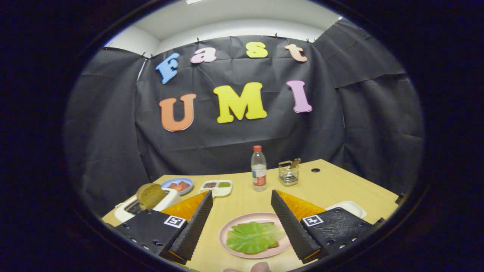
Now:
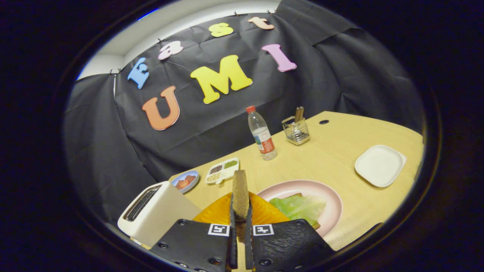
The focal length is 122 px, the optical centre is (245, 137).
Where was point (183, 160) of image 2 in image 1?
[180, 165]
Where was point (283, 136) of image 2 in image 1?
[276, 174]
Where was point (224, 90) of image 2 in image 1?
[238, 116]
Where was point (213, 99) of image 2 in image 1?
[226, 121]
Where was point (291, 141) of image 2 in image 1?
[281, 181]
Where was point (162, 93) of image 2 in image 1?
[182, 97]
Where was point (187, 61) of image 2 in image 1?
[215, 73]
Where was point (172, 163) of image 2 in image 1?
[169, 164]
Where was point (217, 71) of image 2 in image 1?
[239, 95]
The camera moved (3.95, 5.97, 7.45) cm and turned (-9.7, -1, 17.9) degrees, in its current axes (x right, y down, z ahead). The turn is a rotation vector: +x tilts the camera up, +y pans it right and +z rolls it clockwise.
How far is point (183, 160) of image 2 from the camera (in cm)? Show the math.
Match in image 1: (180, 165)
Lens distortion: too large to triangulate
Depth ~ 82.6 cm
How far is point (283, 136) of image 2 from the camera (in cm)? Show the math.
Match in image 1: (276, 174)
Lens distortion: too large to triangulate
Depth ~ 61.6 cm
